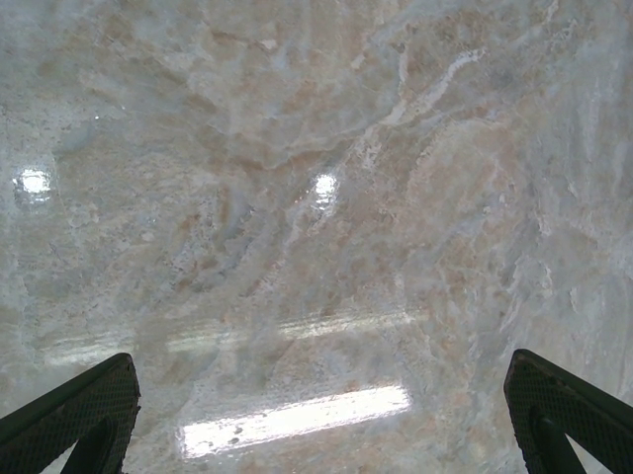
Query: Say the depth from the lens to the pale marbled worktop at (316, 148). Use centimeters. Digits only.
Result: 22.7
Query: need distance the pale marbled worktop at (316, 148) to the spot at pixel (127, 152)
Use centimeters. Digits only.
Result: 10.1
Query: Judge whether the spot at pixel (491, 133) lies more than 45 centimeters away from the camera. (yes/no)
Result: no
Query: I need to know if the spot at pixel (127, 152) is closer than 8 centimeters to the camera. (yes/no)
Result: no
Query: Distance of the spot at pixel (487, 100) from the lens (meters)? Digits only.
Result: 0.265
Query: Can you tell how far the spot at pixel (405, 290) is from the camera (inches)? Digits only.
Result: 10.3
